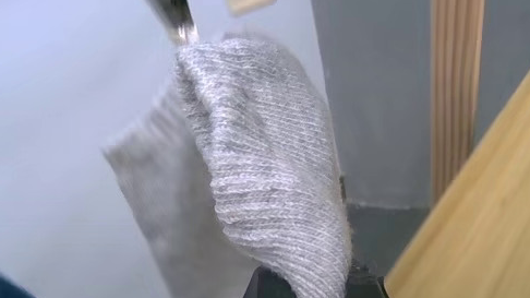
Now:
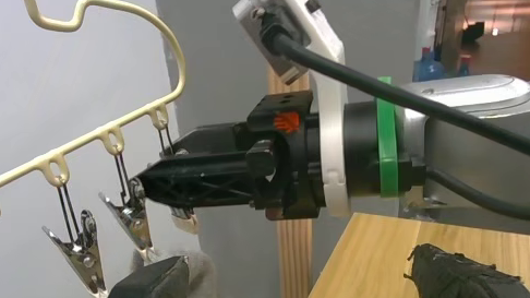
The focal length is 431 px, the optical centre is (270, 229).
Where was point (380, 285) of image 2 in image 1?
out of view
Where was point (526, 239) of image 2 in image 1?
out of view
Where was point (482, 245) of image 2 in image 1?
out of view
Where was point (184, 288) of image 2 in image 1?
on the gripper
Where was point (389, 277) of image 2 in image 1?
out of view
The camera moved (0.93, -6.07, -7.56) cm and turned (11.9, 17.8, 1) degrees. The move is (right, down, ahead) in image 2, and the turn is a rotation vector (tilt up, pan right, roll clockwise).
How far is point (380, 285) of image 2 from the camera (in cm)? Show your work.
Match in image 1: out of view, so can't triangulate
Depth by eye ≈ 47.5 cm
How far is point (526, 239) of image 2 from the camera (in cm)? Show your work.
Match in image 1: out of view, so can't triangulate
Depth by eye ≈ 52.4 cm
